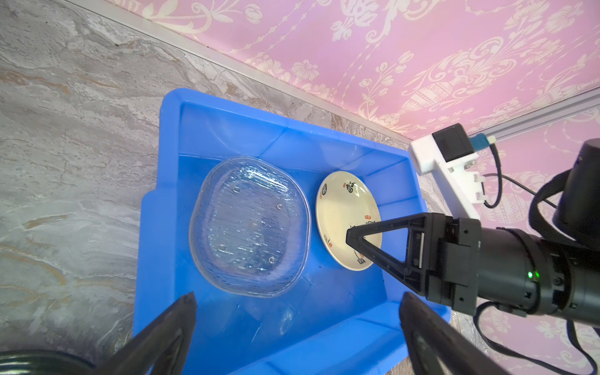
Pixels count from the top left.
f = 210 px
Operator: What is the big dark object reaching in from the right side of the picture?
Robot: It is a robot arm with a gripper on its end.
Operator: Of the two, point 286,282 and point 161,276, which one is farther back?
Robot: Point 286,282, it's more distant.
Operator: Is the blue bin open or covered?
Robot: The blue bin is open at the top.
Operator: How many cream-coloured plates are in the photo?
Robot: Just one
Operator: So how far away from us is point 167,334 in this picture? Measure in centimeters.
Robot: It's 7.6 centimeters away.
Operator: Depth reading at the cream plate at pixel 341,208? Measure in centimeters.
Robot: About 35.8 centimeters from the camera.
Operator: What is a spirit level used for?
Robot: It is used to check whether a surface is perfectly horizontal or vertical.
